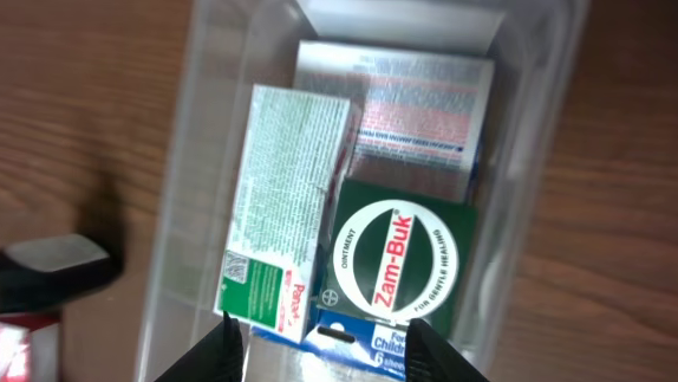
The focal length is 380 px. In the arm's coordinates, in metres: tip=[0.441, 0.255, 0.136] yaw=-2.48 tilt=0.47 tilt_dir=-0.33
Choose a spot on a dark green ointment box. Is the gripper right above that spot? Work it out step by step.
Dark green ointment box: at (402, 232)
Spot straight below the gripper: (374, 276)
Error right in the image: about 0.013 m
Error up in the image: about 0.022 m
Image right, in the arm's axes = (cos(yaw), sin(yaw)) = (cos(-2.48), sin(-2.48)) = (-0.789, -0.614)
Image up, in the arm's axes = (-sin(yaw), cos(yaw)) = (0.614, -0.789)
Move = error right * image right + error up * image up = 0.013 * (-0.789, -0.614) + 0.022 * (0.614, -0.789) = (0.003, -0.025) m
Target = tip + move = (0.441, 0.255) + (0.003, -0.025) = (0.444, 0.230) m
Length of the move = sqrt(0.003^2 + (-0.025)^2) = 0.025 m
Lined up (within 0.02 m)? 0.025 >= 0.02, so no
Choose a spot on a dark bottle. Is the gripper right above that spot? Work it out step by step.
Dark bottle: at (39, 273)
Spot straight below the gripper: (374, 276)
Error right in the image: about -0.198 m
Error up in the image: about -0.009 m
Image right, in the arm's axes = (cos(yaw), sin(yaw)) = (cos(-2.48), sin(-2.48)) = (-0.789, -0.614)
Image up, in the arm's axes = (-sin(yaw), cos(yaw)) = (0.614, -0.789)
Move = error right * image right + error up * image up = -0.198 * (-0.789, -0.614) + (-0.009) * (0.614, -0.789) = (0.151, 0.129) m
Target = tip + move = (0.441, 0.255) + (0.151, 0.129) = (0.592, 0.384) m
Length of the move = sqrt(0.151^2 + 0.129^2) = 0.199 m
Lined up (within 0.02 m)? 0.199 >= 0.02, so no
